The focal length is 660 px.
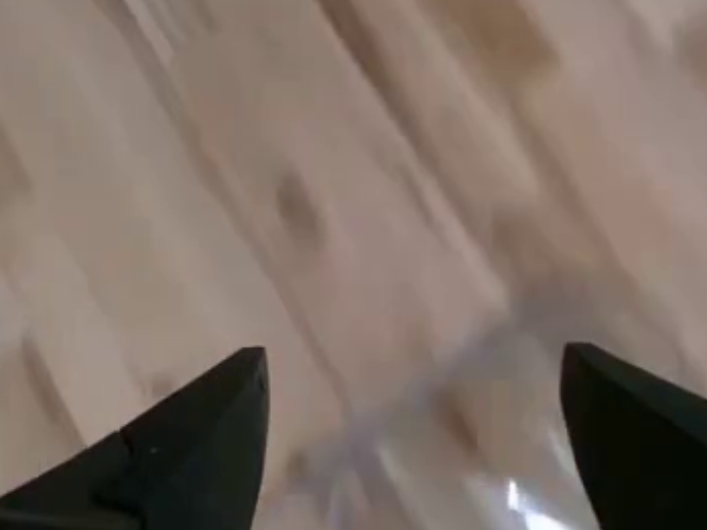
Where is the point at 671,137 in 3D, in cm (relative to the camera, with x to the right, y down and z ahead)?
(15.3, -6.2, 31.6)

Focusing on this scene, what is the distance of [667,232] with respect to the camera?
1.018ft

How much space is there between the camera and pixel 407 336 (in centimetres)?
32.2

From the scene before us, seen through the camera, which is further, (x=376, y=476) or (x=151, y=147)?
(x=151, y=147)

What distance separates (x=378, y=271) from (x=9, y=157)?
8.56 inches

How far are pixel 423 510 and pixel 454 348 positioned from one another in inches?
3.06

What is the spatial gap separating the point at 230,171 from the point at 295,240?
0.051 m

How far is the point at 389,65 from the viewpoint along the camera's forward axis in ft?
1.117

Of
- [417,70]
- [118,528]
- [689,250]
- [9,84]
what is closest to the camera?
[118,528]

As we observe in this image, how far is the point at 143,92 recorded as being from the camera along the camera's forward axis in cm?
35.9

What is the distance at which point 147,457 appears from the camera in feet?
0.221

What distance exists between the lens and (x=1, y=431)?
347 millimetres

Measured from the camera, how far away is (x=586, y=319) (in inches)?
12.25

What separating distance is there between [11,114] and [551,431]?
1.095ft

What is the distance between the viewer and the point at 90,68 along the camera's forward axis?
0.366 meters

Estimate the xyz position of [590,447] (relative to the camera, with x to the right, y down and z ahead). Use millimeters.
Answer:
(34, 26, 95)

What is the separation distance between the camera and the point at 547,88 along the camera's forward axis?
327 millimetres

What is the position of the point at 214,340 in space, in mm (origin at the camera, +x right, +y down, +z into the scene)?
(-70, 38, 336)

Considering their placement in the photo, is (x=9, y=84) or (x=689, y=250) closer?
(x=689, y=250)

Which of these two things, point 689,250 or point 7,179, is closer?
point 689,250

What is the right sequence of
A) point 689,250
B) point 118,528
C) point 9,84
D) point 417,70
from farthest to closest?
point 9,84 > point 417,70 > point 689,250 > point 118,528

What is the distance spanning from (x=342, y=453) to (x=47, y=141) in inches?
9.17

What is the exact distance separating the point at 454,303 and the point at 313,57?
0.148 metres
